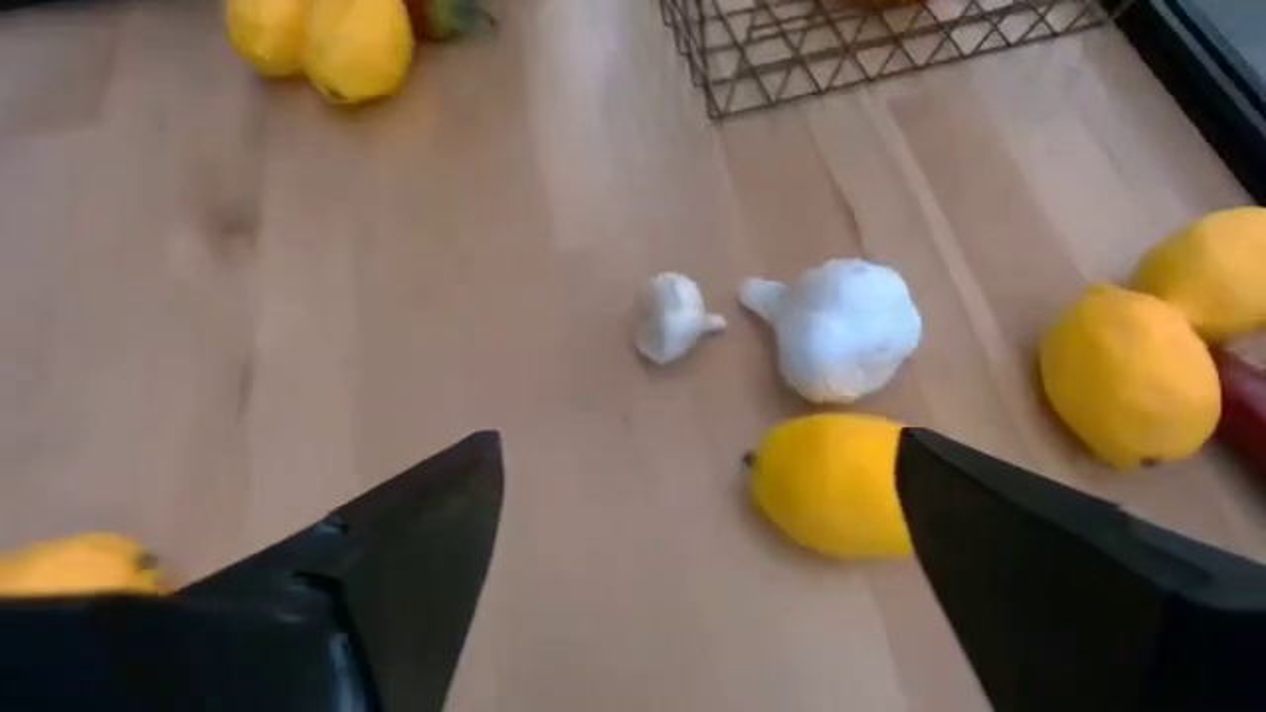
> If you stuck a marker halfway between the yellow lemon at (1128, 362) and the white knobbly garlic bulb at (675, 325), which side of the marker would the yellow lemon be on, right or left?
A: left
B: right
B: right
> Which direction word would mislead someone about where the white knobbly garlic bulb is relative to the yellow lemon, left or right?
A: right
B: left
A: right
